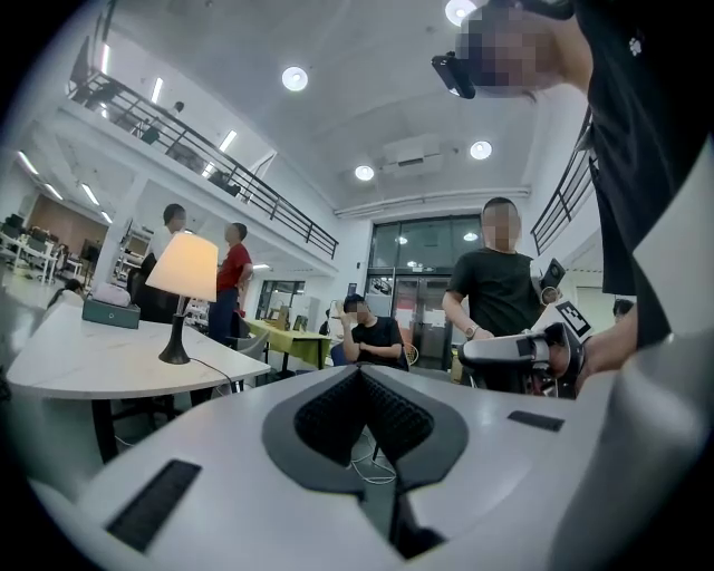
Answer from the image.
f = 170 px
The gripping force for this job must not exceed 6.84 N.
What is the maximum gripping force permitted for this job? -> 6.84 N
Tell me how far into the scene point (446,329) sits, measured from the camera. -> around 3.92 meters
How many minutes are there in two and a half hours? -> 150 minutes
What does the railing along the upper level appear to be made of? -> The railing appears to be made of metal.
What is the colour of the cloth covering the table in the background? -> Yellow-green
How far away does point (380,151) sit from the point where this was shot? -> around 3.59 meters
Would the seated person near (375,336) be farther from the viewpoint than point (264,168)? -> no
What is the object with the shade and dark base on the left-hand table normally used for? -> It is normally used to provide light.
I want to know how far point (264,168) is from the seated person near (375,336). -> around 4.53 meters
